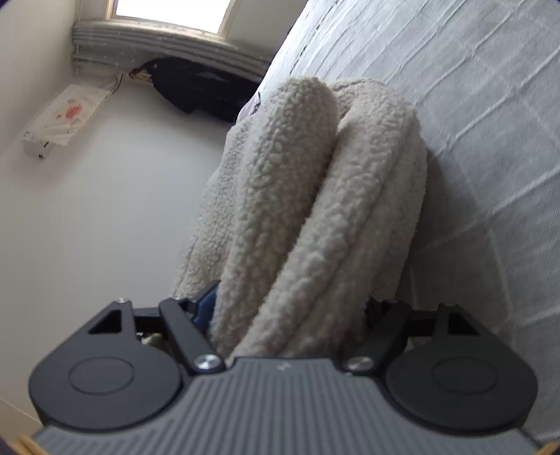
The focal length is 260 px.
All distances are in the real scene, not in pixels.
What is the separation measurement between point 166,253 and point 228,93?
155.2cm

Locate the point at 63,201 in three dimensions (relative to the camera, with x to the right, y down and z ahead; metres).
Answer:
(-1.554, -0.174, 1.346)

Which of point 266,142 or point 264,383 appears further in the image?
point 266,142

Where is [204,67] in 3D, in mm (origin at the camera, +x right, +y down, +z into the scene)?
(-740, -1501, 2048)

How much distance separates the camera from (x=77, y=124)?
1.509 meters

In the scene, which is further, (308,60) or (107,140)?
(107,140)

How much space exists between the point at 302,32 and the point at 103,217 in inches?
64.52

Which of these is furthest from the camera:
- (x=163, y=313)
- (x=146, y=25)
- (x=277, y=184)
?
(x=146, y=25)

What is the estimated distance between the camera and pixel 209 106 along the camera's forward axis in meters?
2.213

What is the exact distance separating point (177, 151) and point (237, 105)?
755mm

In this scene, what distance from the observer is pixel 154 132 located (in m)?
1.992

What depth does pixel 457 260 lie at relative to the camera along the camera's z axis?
0.477 feet

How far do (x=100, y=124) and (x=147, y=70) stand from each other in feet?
2.486

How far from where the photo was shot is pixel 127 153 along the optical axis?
5.821 ft

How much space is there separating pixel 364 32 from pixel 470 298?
0.451m

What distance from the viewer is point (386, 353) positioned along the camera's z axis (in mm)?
63

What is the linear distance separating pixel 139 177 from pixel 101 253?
26.24 inches

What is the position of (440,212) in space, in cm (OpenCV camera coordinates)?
(11.7, -1.1, 16.9)

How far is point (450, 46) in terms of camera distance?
168 millimetres

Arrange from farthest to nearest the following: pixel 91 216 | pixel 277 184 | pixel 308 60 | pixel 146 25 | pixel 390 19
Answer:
pixel 146 25
pixel 91 216
pixel 308 60
pixel 390 19
pixel 277 184

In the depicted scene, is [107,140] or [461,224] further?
[107,140]

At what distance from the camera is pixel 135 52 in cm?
187.2

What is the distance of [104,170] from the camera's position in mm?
1617
